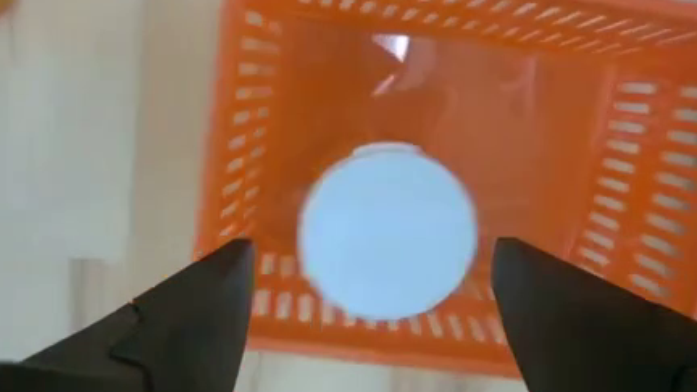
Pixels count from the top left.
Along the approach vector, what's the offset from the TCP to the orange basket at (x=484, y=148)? 3.6 in ahead.
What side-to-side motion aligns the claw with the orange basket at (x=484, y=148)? Something like 1.9 in right.
